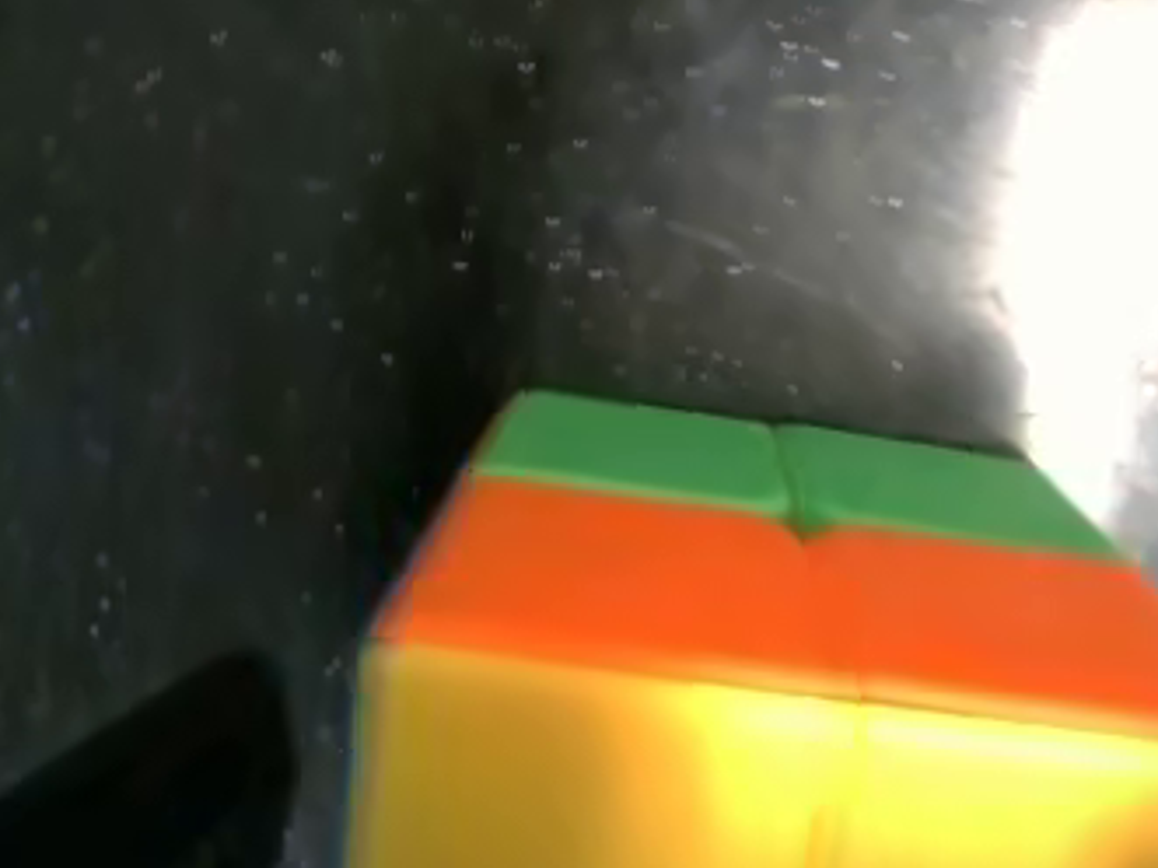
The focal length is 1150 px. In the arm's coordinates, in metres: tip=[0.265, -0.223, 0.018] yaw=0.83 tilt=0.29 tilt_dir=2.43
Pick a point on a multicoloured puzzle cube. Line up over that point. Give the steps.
Multicoloured puzzle cube: at (806, 684)
Where the gripper would land: (690, 677)
Gap right in the image ≈ 0.007 m
Gap up in the image ≈ 0.016 m
Image right, in the arm's axes = (cos(yaw), sin(yaw)) = (cos(0.83), sin(0.83)) = (0.675, 0.738)
Image up, in the arm's axes = (-sin(yaw), cos(yaw)) = (-0.738, 0.675)
Move = gap right * image right + gap up * image up = 0.007 * (0.675, 0.738) + 0.016 * (-0.738, 0.675) = (-0.007, 0.016) m
New position = tip + move = (0.265, -0.223) + (-0.007, 0.016) = (0.258, -0.207) m
Distance to move = sqrt((-0.007)^2 + 0.016^2) = 0.017 m
Lined up before moving (within 0.02 m)? 0.017 < 0.02, so yes
